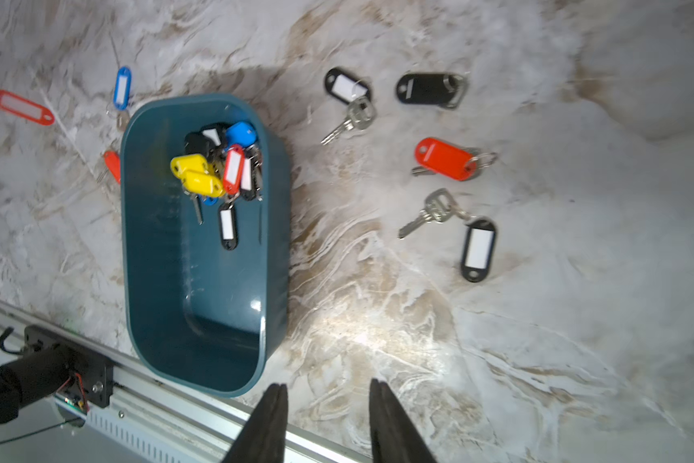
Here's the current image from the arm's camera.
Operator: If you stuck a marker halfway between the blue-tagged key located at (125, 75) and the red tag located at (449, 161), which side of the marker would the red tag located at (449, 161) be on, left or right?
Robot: right
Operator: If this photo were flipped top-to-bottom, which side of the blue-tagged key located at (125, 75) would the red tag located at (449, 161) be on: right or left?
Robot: right
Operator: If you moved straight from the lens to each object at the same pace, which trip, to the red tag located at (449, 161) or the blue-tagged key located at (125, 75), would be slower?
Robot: the blue-tagged key
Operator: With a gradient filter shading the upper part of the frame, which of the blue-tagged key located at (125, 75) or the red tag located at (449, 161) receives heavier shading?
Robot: the blue-tagged key
